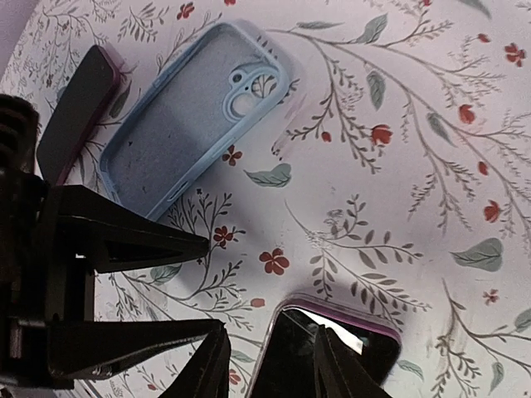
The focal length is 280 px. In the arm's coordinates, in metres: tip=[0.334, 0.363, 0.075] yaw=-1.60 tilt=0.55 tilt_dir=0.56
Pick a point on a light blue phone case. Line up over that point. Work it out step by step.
Light blue phone case: at (224, 84)
Where the gripper would land: (305, 292)
Offset right in the image ≈ -0.048 m
Offset up in the image ≈ 0.125 m
Image right, in the arm's axes = (cos(yaw), sin(yaw)) = (cos(-1.60), sin(-1.60)) = (-0.029, -1.000)
Image up, in the arm's axes = (-sin(yaw), cos(yaw)) = (1.000, -0.029)
Move = offset right × image right + offset up × image up = -0.048 × (-0.029, -1.000) + 0.125 × (1.000, -0.029) = (0.126, 0.044) m
Goal = tip + move = (0.334, 0.363) + (0.126, 0.044) = (0.460, 0.407) m
Length of the move = √(0.126² + 0.044²) = 0.133 m
Lined up before moving (within 0.02 m)? 0.133 ≥ 0.02, so no
